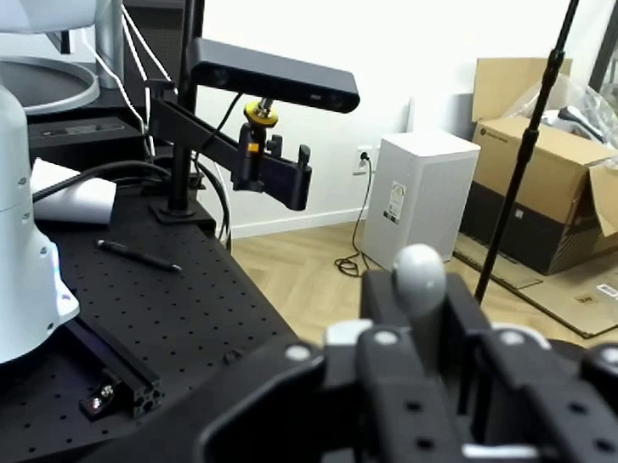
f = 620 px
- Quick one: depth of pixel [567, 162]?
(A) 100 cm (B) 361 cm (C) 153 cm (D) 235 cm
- D
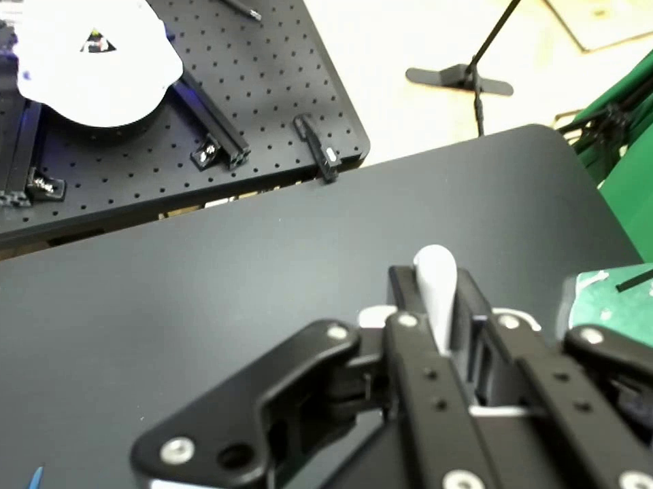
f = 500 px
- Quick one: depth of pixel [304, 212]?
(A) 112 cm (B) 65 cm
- B
